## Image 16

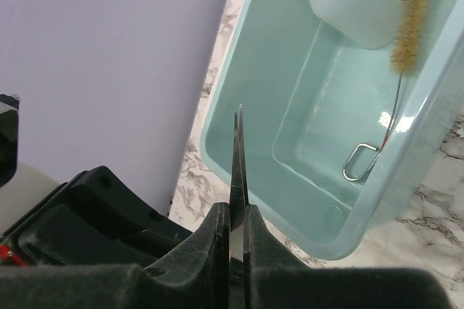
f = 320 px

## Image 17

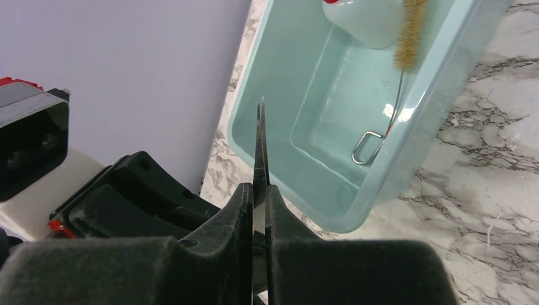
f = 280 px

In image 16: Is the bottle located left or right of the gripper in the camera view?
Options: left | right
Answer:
right
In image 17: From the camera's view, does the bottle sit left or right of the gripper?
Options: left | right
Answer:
right
